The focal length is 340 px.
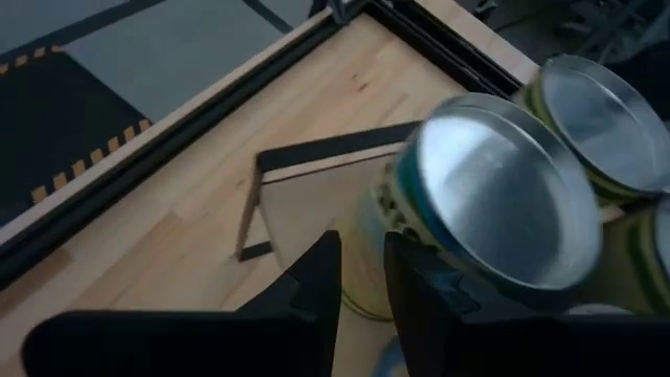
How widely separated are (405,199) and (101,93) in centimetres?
145.5

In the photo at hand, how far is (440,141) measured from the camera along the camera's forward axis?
10.8 cm

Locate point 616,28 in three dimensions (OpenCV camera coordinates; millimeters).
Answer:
(1742, -1019, 2097)

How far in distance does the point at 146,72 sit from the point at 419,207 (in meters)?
1.523

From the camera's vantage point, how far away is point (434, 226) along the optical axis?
9.8 cm

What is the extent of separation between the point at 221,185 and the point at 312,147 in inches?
7.66

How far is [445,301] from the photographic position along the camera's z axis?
64 mm

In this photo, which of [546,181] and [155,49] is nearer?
[546,181]

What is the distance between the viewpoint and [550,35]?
2181 millimetres

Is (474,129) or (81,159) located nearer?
(474,129)

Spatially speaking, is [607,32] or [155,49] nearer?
[155,49]

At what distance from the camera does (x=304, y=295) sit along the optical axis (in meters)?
0.065

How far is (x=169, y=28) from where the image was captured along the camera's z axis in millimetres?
1451

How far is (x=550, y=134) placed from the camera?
4.79 inches

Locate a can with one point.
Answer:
(492, 189)

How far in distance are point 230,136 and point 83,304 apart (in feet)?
0.639

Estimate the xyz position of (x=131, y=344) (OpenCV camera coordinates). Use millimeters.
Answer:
(-21, 16, 34)

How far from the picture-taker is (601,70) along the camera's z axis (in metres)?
0.153
